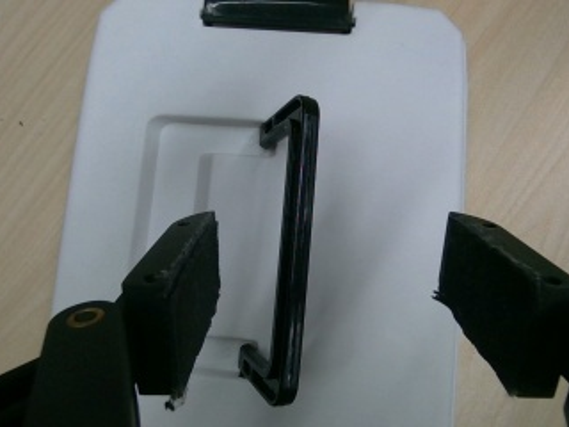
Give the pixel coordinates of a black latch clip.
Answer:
[276, 16]

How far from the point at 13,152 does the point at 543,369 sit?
9.59 inches

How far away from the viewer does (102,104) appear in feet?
0.585

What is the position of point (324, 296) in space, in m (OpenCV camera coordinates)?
(0.017, 0.035, 0.165)

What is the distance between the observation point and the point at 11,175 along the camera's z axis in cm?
20.6

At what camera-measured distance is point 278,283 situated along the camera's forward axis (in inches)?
5.08

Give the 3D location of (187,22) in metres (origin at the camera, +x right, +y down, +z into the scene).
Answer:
(-0.045, -0.089, 0.180)

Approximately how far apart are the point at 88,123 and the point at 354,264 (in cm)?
13.6

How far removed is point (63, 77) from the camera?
21.0cm

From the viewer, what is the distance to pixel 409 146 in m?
0.169

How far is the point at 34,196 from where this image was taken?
0.204 metres

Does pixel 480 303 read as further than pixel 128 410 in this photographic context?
Yes

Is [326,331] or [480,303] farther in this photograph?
[326,331]

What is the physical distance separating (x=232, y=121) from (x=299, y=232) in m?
0.075

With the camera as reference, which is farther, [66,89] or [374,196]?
[66,89]

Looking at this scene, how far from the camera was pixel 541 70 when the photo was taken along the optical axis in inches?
7.63

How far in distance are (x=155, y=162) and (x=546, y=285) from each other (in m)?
0.156

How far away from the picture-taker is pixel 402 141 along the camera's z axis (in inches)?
6.66
